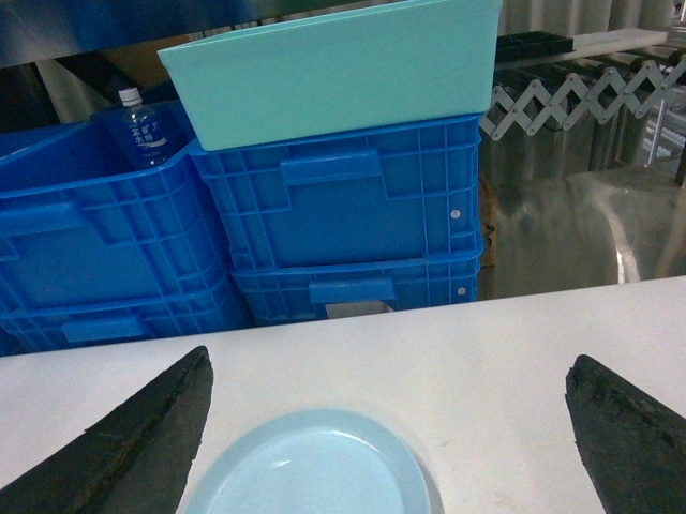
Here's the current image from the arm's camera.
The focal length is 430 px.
Question: how far do the fingers have to go forward to get to the blue tray
[A] 114.3 cm [B] 29.2 cm [C] 14.8 cm [D] 57.8 cm
Answer: C

Question: From the wrist camera, does the blue tray show up left or right of the gripper?
[A] right [B] left
Answer: B

